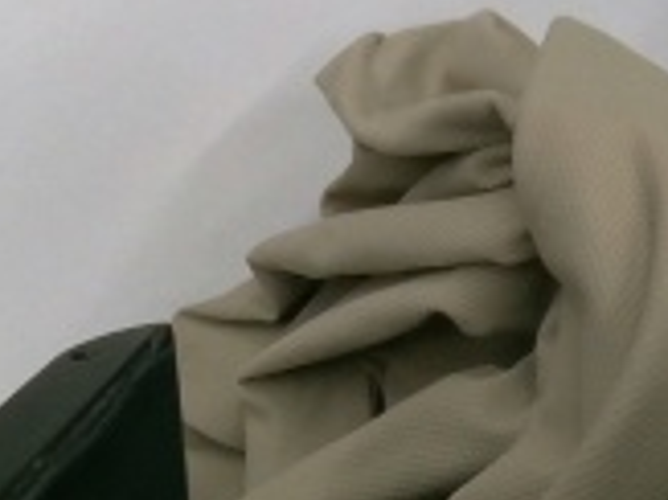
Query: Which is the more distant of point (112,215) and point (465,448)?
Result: point (112,215)
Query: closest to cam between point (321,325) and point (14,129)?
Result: point (321,325)
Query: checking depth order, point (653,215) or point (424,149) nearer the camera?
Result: point (653,215)
